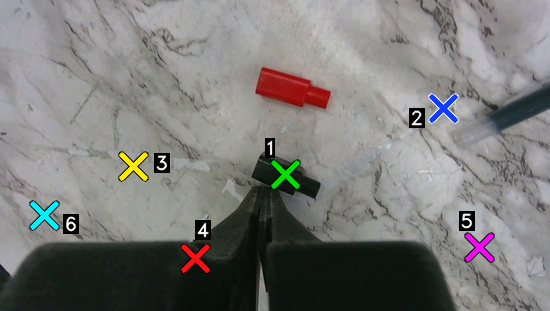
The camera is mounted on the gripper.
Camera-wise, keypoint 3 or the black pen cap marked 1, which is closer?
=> the black pen cap marked 1
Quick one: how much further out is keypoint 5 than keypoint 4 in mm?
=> 102 millimeters
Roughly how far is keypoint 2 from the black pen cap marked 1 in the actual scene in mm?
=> 80 millimeters
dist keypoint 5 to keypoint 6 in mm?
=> 257 millimeters
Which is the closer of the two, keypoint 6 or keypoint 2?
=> keypoint 2
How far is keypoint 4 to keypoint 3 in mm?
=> 144 millimeters
